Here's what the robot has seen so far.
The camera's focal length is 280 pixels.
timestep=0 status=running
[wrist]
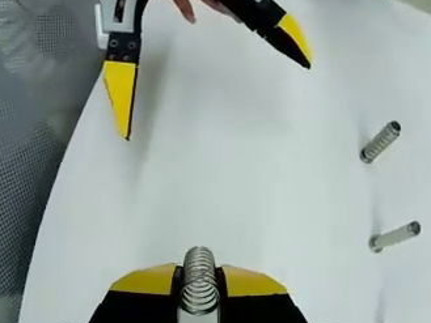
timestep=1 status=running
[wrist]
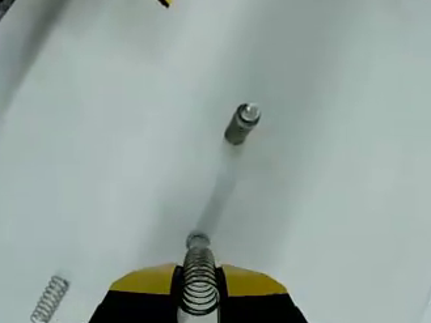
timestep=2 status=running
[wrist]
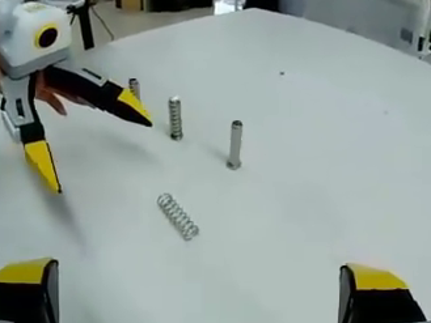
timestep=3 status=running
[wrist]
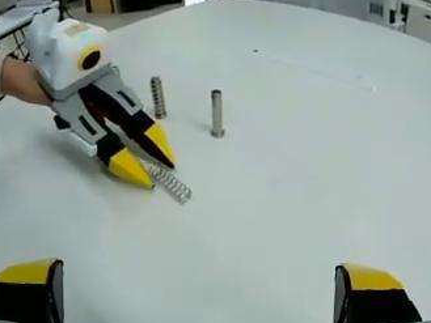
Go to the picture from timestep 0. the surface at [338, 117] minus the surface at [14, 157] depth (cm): 6.4
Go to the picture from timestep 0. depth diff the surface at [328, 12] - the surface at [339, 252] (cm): 15.8
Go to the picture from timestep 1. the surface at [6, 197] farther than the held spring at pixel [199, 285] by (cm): 8.4
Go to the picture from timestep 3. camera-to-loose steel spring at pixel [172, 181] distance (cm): 27.6
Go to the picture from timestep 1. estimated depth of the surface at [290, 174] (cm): 21.9
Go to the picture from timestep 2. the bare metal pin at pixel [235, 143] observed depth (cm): 29.6
